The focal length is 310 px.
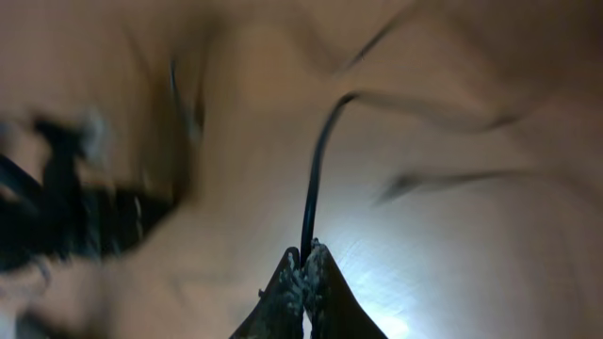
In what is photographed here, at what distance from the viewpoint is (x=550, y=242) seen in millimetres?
208

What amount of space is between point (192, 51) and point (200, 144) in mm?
108

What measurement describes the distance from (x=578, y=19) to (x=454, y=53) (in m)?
0.073

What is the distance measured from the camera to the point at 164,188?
0.371 meters

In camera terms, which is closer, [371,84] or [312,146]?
[371,84]

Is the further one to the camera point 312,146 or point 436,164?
point 312,146

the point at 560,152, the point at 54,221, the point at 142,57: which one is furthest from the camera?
the point at 142,57

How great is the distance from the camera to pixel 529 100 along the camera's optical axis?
0.695ft

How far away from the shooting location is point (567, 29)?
7.95 inches

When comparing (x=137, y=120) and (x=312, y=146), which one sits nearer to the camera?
(x=312, y=146)

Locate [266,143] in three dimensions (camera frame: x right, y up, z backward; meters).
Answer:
(-0.033, 0.025, -0.306)

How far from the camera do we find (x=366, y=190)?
263 mm

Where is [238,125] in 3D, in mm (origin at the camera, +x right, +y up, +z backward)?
(-63, 45, -321)

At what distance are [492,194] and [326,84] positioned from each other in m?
0.160

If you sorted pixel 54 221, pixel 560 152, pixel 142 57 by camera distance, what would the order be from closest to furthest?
pixel 560 152 → pixel 54 221 → pixel 142 57

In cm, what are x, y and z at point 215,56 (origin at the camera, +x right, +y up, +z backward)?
(-9.1, 12.3, -33.4)

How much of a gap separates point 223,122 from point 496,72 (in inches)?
9.86

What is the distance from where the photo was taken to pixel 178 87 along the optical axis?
1.179 feet

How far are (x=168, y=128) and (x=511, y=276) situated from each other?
1.202ft

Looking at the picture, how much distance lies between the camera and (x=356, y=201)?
267mm

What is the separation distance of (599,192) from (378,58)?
17.8cm

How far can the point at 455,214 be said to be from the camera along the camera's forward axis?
0.764 ft

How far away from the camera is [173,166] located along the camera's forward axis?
14.33 inches
